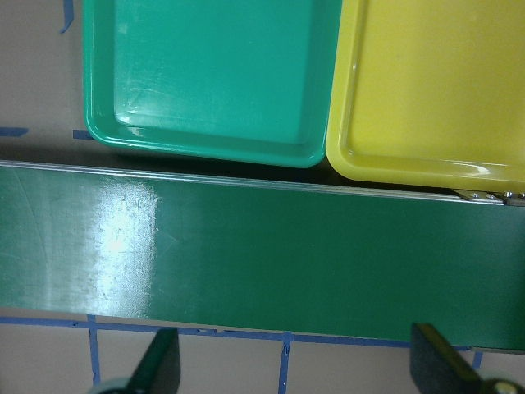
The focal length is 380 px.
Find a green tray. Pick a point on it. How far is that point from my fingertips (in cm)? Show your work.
Where the fingertips would meet: at (292, 334), depth ~ 16.0 cm
Green tray: at (207, 78), depth ~ 39.3 cm
Ahead = object depth - fingertip depth = 39.3 - 16.0 = 23.3 cm
Right of the fingertips ~ -7.1 cm
Down from the fingertips ~ -18.0 cm
Distance = sqrt(ahead**2 + right**2 + down**2) = sqrt(23.3**2 + (-7.1)**2 + (-18.0)**2) = 30.3 cm
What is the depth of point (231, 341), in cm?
47.7
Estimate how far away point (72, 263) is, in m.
0.38
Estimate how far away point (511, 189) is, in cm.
38.4
